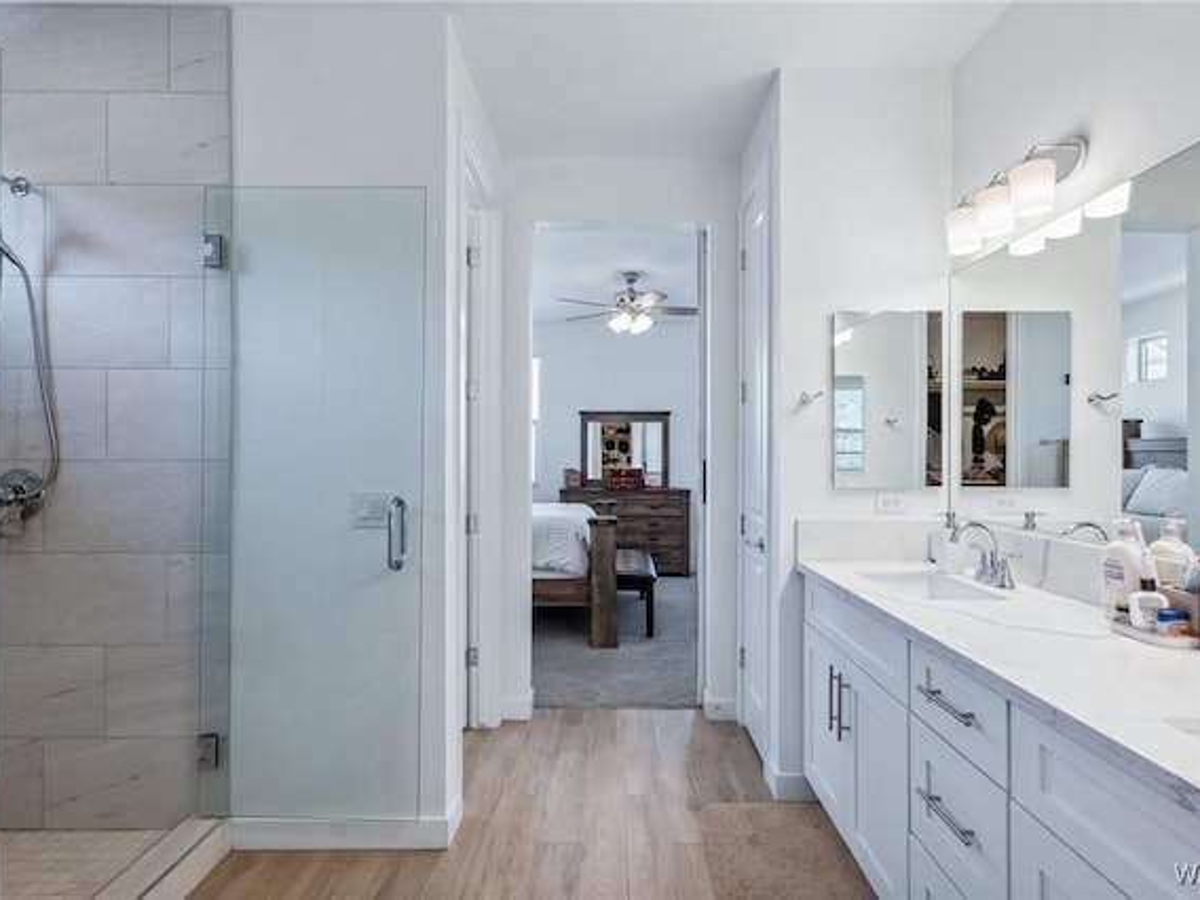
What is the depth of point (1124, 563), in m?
1.585
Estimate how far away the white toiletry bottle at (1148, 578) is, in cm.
149.7
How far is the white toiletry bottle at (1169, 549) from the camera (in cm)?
156.2
